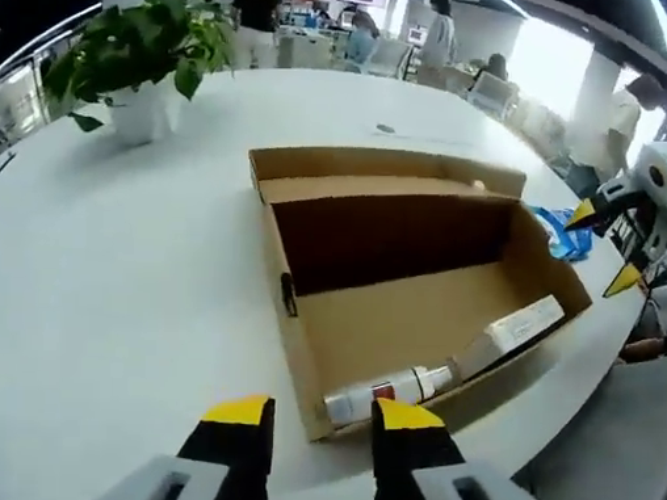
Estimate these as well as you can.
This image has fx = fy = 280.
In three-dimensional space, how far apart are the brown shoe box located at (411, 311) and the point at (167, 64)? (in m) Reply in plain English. Estimated: 0.483 meters.
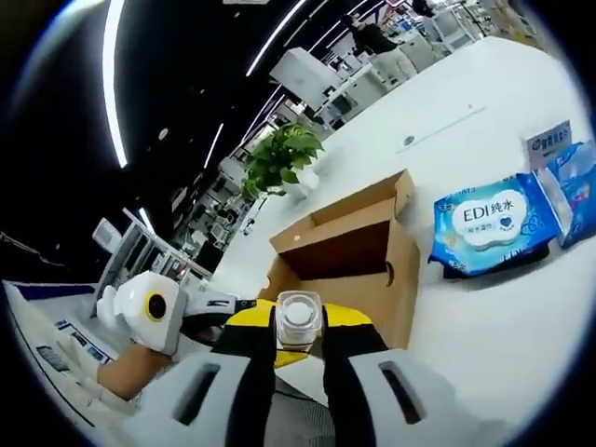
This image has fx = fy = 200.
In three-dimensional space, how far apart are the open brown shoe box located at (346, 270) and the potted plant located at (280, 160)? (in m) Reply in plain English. Estimated: 0.478 meters.
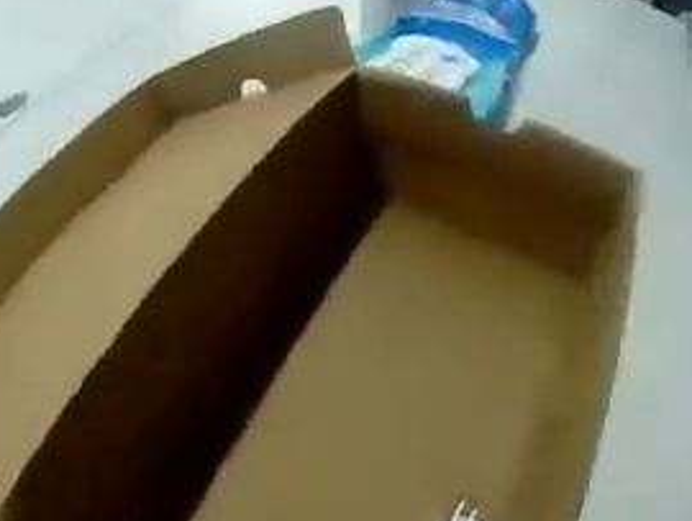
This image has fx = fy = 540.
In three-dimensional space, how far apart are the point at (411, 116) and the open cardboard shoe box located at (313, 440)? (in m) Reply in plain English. Estimated: 0.169 meters.
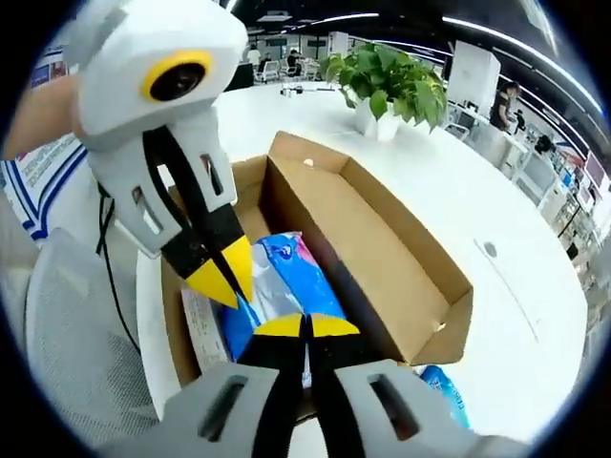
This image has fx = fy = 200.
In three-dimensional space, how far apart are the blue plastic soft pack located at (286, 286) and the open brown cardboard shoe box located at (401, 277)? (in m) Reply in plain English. Estimated: 0.124 meters.
